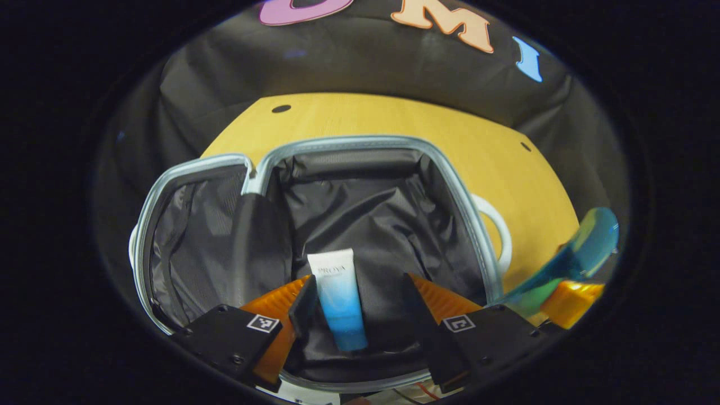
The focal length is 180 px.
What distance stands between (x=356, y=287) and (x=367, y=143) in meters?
0.192

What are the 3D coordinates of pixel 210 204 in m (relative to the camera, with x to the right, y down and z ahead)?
(-0.201, -0.003, 0.179)

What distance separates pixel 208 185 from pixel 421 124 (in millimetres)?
462

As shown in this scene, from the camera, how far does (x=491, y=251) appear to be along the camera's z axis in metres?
0.138

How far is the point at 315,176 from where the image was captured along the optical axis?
234 millimetres

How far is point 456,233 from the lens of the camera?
17.7 cm

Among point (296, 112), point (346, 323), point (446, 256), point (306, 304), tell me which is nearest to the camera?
point (306, 304)

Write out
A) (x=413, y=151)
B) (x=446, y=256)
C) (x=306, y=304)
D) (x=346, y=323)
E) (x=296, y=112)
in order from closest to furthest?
(x=306, y=304) < (x=346, y=323) < (x=446, y=256) < (x=413, y=151) < (x=296, y=112)

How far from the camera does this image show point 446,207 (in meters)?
0.196

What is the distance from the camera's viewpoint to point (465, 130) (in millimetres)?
404

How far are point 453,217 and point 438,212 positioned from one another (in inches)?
1.25

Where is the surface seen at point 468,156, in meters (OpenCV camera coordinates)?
(0.242, -0.129, 0.338)

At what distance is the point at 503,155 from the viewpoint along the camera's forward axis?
14.54 inches

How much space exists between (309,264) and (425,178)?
195 mm

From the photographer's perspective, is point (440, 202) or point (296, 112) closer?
point (440, 202)

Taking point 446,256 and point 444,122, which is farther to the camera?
point 444,122

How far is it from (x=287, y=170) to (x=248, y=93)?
1.718 feet

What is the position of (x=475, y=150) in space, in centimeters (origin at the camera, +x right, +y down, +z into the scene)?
(28.1, -15.5, 35.6)

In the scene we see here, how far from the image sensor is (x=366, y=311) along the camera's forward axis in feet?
0.535

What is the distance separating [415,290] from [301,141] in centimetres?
21.5

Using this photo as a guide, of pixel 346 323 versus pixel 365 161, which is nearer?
pixel 346 323

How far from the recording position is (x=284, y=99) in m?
0.433

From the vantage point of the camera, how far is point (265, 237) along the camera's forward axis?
155mm
